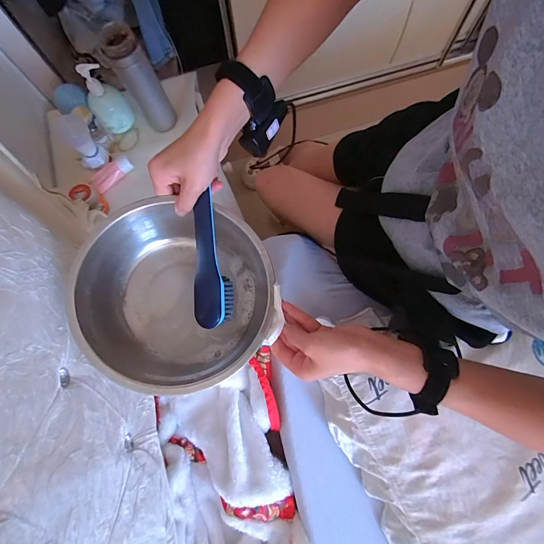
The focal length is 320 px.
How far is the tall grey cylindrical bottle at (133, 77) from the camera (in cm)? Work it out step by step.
Opposite edges: (106, 26), (172, 128)
Actual size ≈ 24.1 cm
Size in pixels = √((172 - 106)² + (128 - 26)²) = 121 px
Depth = focal length · actual size / size in pixels = 320 · 24.1 / 121 = 63.7 cm
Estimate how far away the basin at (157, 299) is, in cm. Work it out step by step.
Opposite edges: (69, 296), (279, 296)
Actual size ≈ 25.9 cm
Size in pixels = 279 - 69 = 210 px
Depth = focal length · actual size / size in pixels = 320 · 25.9 / 210 = 39.5 cm
